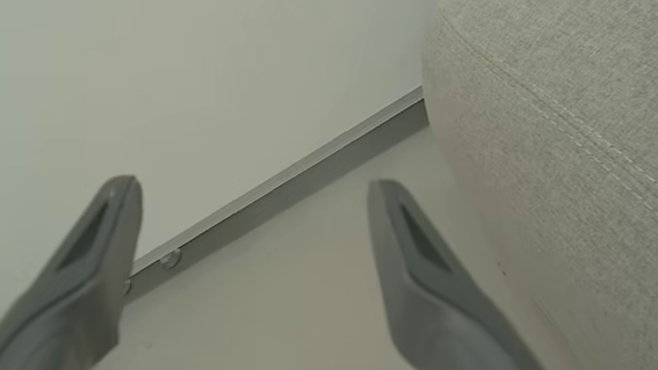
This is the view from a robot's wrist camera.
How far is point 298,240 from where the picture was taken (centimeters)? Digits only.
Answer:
83
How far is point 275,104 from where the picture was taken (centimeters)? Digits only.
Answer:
75
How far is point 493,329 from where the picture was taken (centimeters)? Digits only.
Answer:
8
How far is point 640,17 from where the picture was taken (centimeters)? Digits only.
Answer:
28
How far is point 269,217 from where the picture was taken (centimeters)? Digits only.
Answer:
90
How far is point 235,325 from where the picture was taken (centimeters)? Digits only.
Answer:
78
